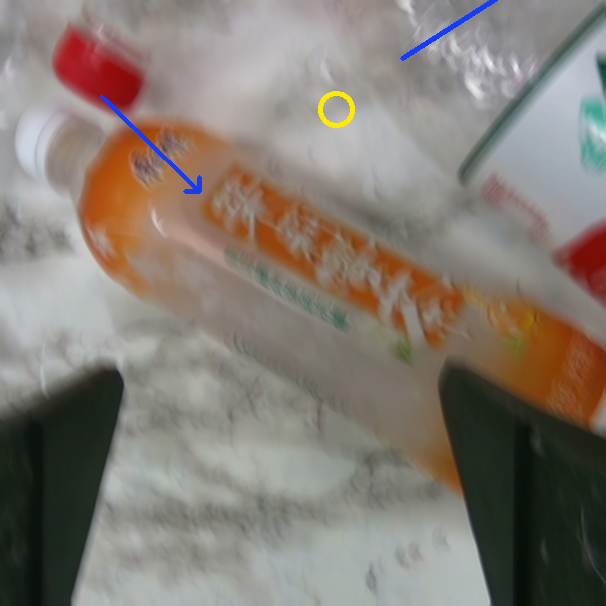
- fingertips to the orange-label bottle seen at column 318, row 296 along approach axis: 23 mm.
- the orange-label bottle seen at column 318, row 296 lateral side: Right.
